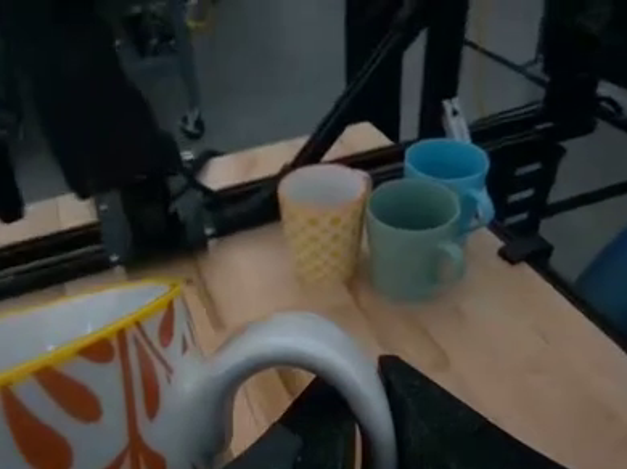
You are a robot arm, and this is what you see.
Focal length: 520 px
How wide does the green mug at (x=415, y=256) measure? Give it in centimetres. roughly 8.1 centimetres
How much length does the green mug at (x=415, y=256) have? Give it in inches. That's around 4.8 inches.
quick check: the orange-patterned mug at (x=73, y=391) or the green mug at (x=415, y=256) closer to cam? The orange-patterned mug is closest.
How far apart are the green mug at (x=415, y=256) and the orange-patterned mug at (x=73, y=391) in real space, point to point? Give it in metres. That's roughly 0.425 metres.
